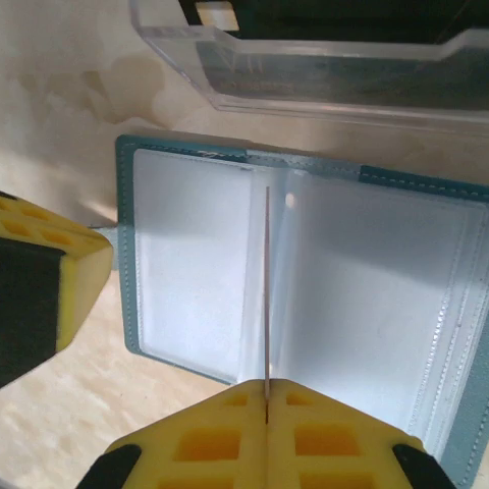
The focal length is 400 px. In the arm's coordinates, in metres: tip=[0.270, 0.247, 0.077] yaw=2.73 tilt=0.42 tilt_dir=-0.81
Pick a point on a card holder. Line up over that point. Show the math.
Card holder: at (378, 295)
Spot straight below the gripper: (330, 298)
Gap right in the image ≈ 0.016 m
Gap up in the image ≈ 0.003 m
Image right, in the arm's axes = (cos(yaw), sin(yaw)) = (cos(2.73), sin(2.73)) = (-0.916, 0.400)
Image up, in the arm's axes = (-sin(yaw), cos(yaw)) = (-0.400, -0.916)
Move = gap right × image right + gap up × image up = 0.016 × (-0.916, 0.400) + 0.003 × (-0.400, -0.916) = (-0.016, 0.004) m
New position = tip + move = (0.270, 0.247) + (-0.016, 0.004) = (0.254, 0.251) m
Length of the move = √((-0.016)² + 0.004²) = 0.016 m
Lined up before the move (within 0.02 m)? 0.016 < 0.02, so yes
